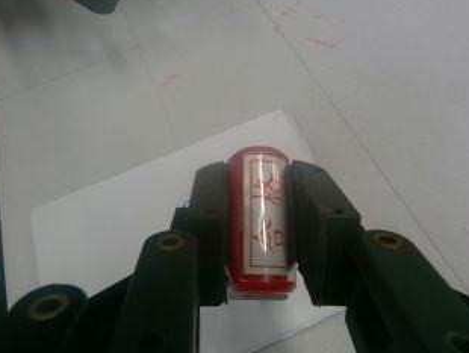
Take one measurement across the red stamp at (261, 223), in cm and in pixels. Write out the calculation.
Actual size: about 4.1 cm
Edges: (261, 147), (261, 294)
Size in the image = 294 - 147 = 147 px
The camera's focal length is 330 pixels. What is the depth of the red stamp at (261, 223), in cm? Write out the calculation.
Distance from the camera = focal length * actual size / size in the image = 330 * 4.1 / 147 = 9.2 cm
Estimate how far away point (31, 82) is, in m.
0.224
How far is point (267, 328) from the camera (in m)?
0.142
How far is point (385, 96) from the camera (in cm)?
19.0
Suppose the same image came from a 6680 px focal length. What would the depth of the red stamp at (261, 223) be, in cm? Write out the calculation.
Distance from the camera = focal length * actual size / size in the image = 6680 * 4.1 / 147 = 186.3 cm
